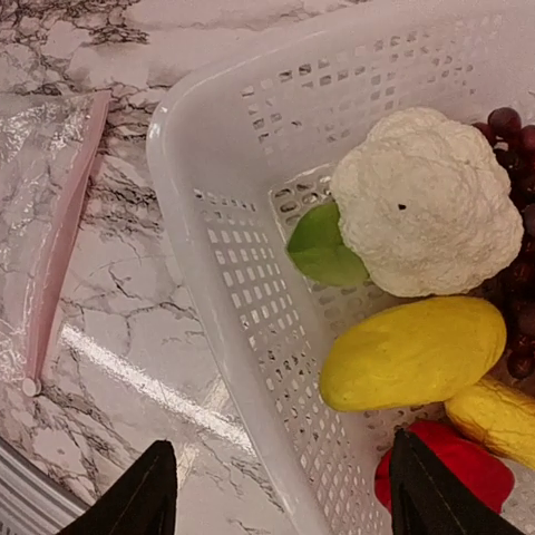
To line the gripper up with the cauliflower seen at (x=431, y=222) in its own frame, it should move 0.076 m to the right and 0.029 m up.
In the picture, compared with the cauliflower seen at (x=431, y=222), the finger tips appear lower.
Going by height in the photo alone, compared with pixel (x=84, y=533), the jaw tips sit higher.
